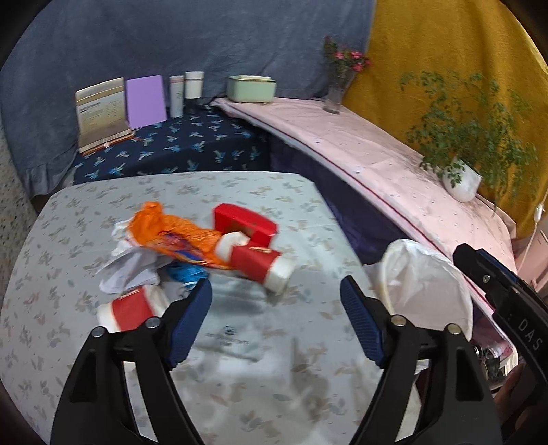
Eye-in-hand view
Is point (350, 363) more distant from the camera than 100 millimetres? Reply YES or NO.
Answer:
YES
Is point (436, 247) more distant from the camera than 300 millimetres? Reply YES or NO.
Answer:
YES
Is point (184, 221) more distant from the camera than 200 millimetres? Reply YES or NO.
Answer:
YES
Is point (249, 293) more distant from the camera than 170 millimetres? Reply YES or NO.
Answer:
YES
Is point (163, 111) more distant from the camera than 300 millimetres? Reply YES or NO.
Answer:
YES
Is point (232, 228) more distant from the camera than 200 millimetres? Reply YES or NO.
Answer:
YES
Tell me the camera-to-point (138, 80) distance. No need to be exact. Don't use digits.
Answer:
five hundred seventy-seven millimetres
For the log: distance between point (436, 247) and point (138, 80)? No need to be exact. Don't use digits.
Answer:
one thousand one hundred twenty-five millimetres
